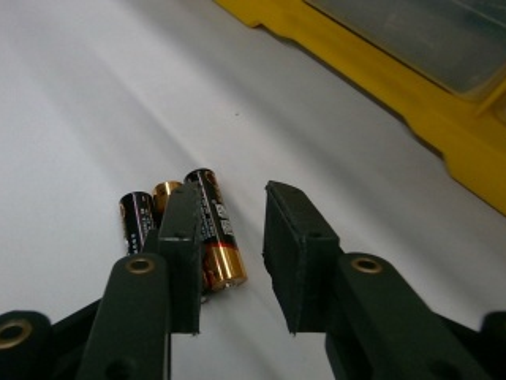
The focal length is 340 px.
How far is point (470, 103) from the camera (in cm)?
14.5
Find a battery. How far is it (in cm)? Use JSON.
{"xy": [223, 263], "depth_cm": 12.1}
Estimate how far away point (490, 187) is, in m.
0.143
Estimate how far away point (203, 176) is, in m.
0.140
